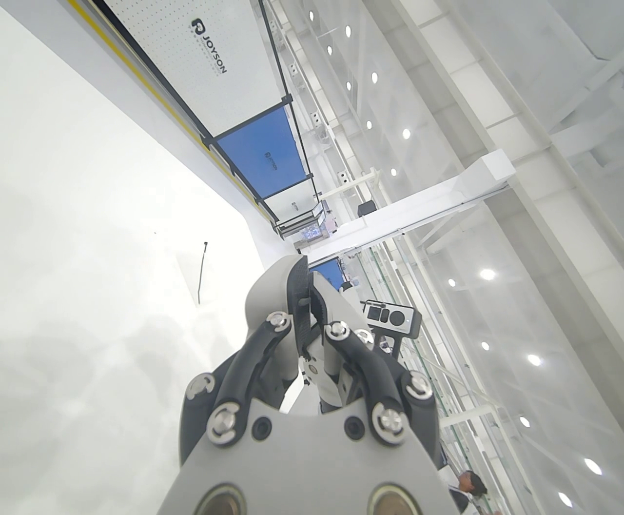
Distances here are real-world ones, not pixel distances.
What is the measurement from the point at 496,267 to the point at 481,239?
44.2cm

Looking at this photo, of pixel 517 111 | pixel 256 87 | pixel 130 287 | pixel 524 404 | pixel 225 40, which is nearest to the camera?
pixel 130 287

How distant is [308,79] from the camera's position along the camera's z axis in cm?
513.4

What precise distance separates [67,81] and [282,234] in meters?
3.721

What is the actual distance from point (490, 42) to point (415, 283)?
3762 mm

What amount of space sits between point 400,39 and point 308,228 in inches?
123.46

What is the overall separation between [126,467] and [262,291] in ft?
0.679

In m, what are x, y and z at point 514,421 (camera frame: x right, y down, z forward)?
(3.549, 2.520, 3.636)

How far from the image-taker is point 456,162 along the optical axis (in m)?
3.055

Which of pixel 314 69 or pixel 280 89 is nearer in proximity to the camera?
pixel 280 89

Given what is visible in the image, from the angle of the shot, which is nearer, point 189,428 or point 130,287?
point 189,428

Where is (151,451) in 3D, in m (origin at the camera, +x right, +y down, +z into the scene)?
(-0.146, 0.166, 0.201)

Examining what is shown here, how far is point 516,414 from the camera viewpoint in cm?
356.3

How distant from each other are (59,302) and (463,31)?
426.8 centimetres

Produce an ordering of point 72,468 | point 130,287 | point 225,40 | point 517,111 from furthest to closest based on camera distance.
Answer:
point 517,111 → point 225,40 → point 130,287 → point 72,468

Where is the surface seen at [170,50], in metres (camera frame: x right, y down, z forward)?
(-0.992, -1.616, 1.553)

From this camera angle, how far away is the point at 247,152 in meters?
2.490

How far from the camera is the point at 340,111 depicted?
5.067m

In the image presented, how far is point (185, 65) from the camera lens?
5.407 ft

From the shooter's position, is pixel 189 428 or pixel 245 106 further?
pixel 245 106

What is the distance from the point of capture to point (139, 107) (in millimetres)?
1460

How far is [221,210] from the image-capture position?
0.591 meters

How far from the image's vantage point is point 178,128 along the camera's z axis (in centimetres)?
187.0
